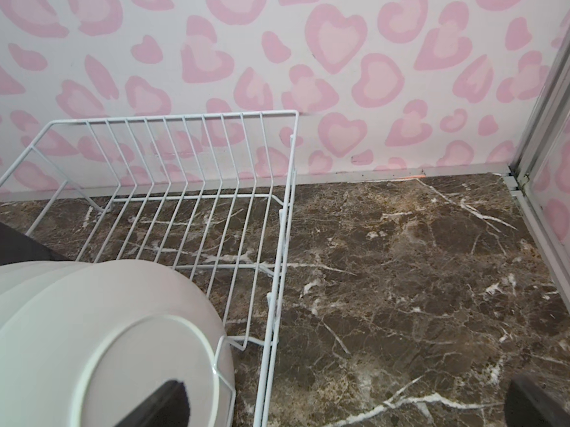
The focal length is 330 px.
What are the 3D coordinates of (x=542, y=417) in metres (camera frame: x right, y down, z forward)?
(0.061, 0.045, 0.068)

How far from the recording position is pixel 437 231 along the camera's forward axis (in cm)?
41.5

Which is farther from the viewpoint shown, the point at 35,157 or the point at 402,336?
the point at 35,157

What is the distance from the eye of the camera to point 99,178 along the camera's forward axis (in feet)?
1.949

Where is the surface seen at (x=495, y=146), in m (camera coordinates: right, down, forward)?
(0.340, -0.101, 0.474)

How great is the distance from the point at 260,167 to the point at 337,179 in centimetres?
12.5

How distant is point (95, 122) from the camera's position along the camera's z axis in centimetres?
52.1

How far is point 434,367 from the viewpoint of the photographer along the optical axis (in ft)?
1.037

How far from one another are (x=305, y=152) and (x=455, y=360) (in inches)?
13.44

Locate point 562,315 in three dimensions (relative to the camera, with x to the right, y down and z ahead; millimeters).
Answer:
(312, 107, 317)

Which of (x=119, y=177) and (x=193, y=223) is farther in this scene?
(x=119, y=177)

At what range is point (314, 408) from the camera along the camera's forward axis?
32.0cm

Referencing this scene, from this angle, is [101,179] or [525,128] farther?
[101,179]

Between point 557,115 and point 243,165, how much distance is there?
470mm

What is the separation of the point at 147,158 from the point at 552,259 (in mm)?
600

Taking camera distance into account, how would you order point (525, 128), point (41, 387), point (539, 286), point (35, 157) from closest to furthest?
point (41, 387) → point (539, 286) → point (525, 128) → point (35, 157)

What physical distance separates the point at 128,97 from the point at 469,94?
1.540 feet

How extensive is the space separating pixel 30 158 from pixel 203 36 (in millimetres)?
350

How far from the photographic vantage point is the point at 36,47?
1.482 ft

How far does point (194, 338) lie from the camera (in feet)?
0.951

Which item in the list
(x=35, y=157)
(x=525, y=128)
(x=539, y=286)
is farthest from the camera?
(x=35, y=157)

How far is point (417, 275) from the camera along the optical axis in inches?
15.03

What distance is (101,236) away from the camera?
0.515 m
